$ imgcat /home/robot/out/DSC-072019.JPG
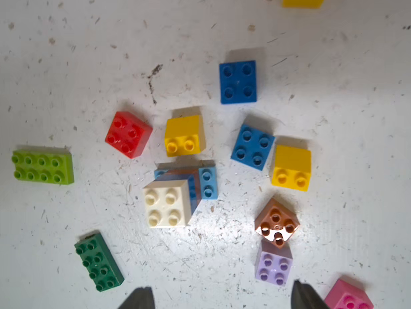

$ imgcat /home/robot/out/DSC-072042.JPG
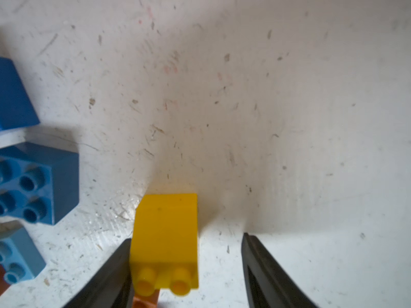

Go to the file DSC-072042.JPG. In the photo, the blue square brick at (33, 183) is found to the left of the gripper.
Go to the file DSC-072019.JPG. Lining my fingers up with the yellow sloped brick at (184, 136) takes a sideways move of 0.03 m to the left.
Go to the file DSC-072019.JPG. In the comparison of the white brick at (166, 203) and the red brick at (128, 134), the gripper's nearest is the white brick.
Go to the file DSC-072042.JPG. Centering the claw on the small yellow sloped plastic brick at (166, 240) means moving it 0.01 m to the left and 0.02 m up.
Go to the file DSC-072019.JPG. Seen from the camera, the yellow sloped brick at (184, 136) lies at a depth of 0.20 m.
